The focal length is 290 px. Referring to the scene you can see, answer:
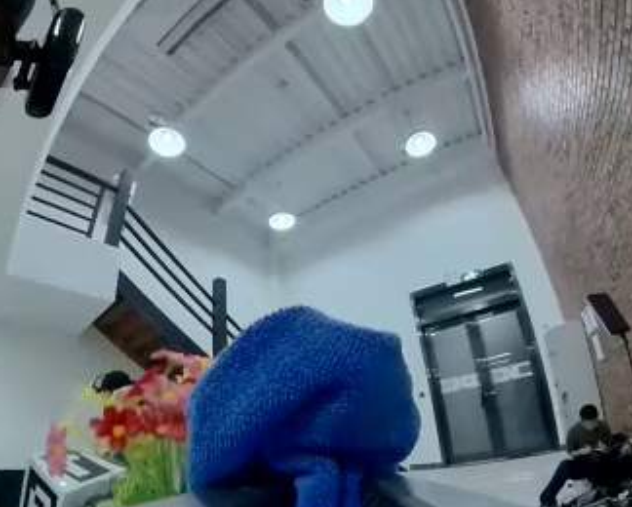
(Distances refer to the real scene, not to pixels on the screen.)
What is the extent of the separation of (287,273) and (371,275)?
2.172 m

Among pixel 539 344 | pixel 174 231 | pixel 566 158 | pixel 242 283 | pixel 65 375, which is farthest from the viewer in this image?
pixel 242 283

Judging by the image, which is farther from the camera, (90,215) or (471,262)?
(471,262)

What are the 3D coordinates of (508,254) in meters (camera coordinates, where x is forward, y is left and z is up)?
(4.522, -3.237, 0.115)

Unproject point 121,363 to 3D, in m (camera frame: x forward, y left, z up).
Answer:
(3.611, 2.808, -1.429)

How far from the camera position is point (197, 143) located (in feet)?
17.290

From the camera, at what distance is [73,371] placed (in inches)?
118.38

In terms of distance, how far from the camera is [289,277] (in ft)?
22.953

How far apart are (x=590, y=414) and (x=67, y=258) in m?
5.051

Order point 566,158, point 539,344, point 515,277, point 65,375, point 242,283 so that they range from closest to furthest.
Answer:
point 566,158 → point 65,375 → point 539,344 → point 515,277 → point 242,283

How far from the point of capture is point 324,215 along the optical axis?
7.115 metres

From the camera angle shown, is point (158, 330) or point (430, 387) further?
point (430, 387)

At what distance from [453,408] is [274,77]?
237.62 inches

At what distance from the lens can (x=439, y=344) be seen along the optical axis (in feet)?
15.344

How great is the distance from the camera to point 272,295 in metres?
6.826

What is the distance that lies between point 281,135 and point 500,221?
13.689ft

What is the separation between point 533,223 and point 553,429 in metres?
3.229

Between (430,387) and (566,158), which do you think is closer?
(566,158)

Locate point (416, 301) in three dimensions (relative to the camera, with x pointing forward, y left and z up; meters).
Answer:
(5.206, -1.849, -0.833)

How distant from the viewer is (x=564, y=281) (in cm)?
326.6

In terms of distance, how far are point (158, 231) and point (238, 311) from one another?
7.032 ft

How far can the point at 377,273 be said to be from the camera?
578.8 centimetres

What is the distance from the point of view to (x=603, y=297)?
5.952 ft
